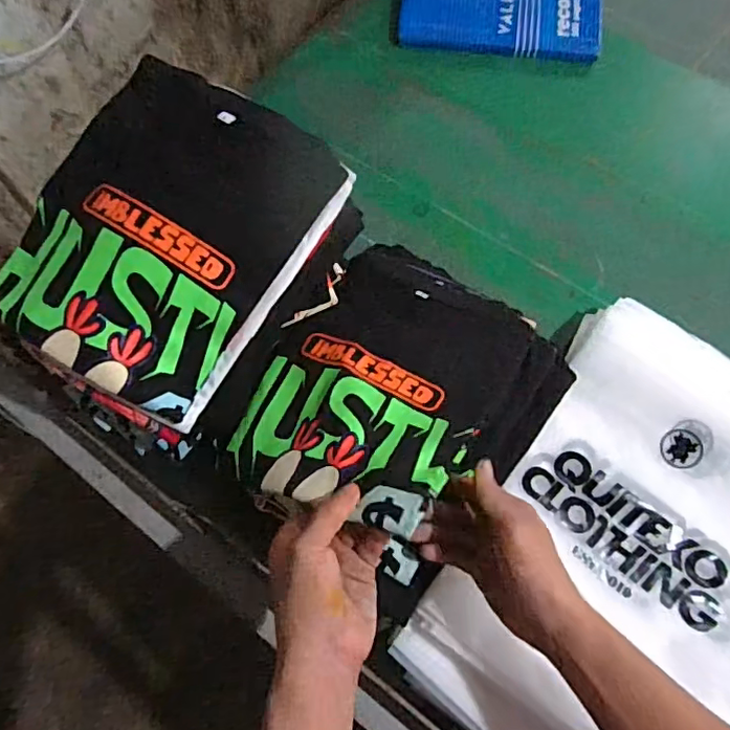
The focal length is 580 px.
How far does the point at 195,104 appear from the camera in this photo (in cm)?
48.6

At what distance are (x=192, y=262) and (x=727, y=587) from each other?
54.3 cm

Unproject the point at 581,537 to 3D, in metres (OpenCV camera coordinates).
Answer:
(0.197, 0.155, 0.541)

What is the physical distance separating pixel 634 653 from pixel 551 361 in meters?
0.258

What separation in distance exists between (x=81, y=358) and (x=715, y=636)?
22.97 inches

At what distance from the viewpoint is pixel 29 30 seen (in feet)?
3.654

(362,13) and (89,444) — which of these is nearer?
(89,444)

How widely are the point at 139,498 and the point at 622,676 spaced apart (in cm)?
44.9

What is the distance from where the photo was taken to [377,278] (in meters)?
0.595

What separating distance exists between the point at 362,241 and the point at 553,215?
24.4 centimetres

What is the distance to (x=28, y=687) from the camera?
1358mm

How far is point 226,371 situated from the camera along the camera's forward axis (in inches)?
20.62

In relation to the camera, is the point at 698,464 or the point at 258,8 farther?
the point at 258,8

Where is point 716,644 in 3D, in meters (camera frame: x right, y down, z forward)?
(0.299, 0.236, 0.511)

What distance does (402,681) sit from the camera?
0.521 meters

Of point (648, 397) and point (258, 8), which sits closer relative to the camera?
point (648, 397)

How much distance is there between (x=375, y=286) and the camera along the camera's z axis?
59.0cm

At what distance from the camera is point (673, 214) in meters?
0.702

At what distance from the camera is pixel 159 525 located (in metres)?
0.587

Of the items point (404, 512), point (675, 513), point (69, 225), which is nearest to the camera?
point (404, 512)

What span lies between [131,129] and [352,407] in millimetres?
313

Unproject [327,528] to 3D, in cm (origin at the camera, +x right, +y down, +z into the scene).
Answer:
(-2.6, 11.0, 40.6)

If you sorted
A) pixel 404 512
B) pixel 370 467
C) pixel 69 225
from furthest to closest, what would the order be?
pixel 69 225 > pixel 370 467 > pixel 404 512
